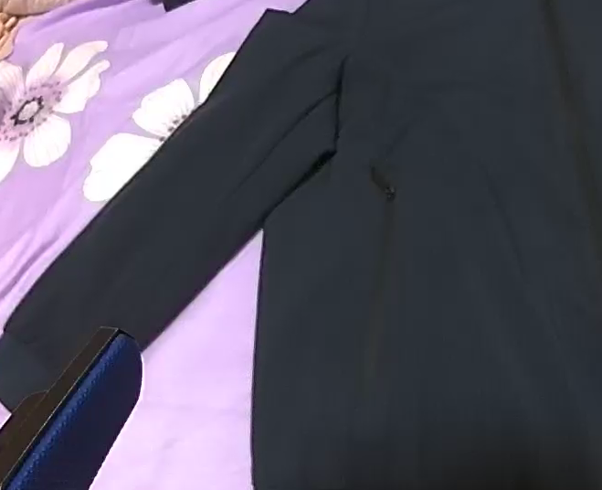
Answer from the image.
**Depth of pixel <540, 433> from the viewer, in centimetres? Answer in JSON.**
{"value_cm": 30}

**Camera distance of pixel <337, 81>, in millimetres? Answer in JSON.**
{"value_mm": 500}

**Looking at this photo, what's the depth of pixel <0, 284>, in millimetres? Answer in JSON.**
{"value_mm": 497}

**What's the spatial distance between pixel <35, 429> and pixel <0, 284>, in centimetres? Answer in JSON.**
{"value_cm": 48}

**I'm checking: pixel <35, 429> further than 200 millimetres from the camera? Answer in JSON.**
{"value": false}

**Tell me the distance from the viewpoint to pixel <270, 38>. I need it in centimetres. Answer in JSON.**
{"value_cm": 56}

